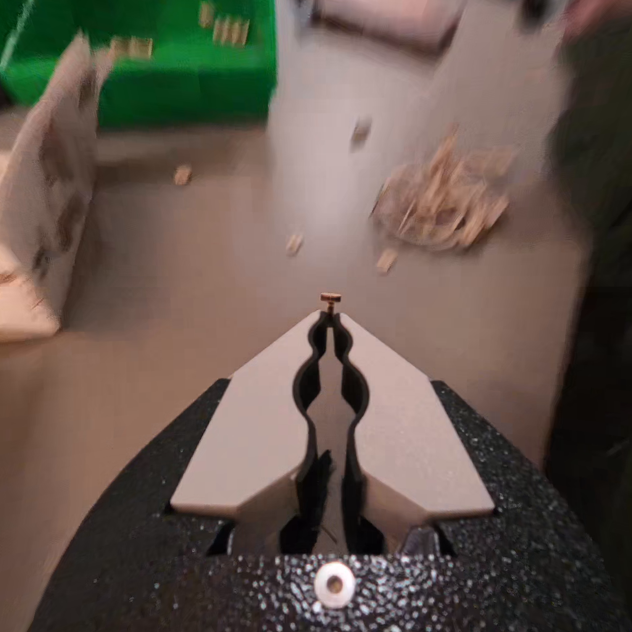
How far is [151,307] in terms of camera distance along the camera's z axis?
0.756 feet

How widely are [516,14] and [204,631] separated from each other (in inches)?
27.29

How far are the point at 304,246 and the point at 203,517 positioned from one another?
22.2cm

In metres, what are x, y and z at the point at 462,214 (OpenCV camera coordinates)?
(0.118, -0.080, 0.277)

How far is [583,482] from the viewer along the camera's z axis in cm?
17.8

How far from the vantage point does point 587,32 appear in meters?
0.268

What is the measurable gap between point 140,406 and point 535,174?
0.374 metres

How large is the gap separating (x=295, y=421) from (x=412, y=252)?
0.213 metres

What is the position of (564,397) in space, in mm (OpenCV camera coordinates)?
(164, 54, 210)

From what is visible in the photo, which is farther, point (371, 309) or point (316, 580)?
point (371, 309)

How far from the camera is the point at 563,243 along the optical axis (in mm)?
274

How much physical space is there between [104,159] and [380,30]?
1.111 ft

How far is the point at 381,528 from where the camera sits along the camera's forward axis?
2.70 inches

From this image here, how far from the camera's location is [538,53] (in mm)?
438

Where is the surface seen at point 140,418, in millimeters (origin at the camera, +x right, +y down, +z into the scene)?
(-98, 59, 190)

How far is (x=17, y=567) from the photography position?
0.150m

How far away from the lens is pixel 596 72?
276 mm

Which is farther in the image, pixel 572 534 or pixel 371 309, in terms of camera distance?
pixel 371 309

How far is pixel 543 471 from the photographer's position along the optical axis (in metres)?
0.190

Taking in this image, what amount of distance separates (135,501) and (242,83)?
0.334 metres
